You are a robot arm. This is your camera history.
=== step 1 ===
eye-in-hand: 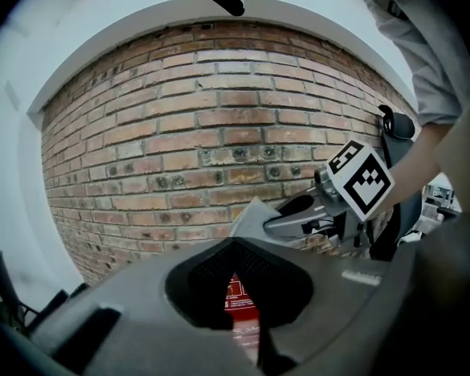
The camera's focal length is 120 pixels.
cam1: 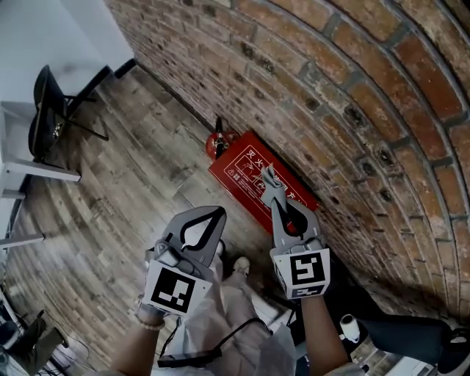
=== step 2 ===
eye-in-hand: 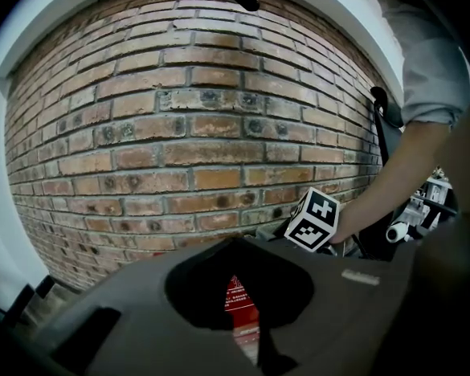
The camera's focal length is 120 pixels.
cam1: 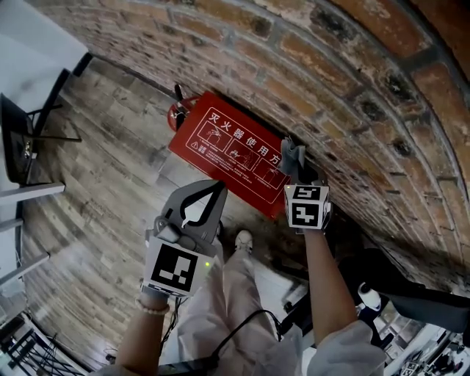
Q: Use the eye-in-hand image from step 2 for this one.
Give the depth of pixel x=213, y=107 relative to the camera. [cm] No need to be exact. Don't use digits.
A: twenty-three centimetres
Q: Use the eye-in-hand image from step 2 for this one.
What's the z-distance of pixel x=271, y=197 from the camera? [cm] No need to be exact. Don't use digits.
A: thirty-three centimetres
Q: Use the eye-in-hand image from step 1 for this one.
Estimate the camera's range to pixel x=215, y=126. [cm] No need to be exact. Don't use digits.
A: thirty-two centimetres
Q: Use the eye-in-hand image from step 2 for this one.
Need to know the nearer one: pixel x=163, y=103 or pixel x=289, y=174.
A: pixel x=163, y=103
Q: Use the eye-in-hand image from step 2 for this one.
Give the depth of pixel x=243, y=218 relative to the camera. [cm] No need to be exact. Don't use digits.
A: thirty-three centimetres
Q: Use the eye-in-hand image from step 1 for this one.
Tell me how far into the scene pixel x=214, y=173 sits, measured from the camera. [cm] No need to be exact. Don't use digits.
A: thirty-five centimetres
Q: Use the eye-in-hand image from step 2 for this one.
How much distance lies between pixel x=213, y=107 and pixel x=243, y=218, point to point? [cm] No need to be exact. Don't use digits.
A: twenty-nine centimetres
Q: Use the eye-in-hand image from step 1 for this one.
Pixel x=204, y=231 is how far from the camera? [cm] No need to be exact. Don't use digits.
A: thirty-eight centimetres
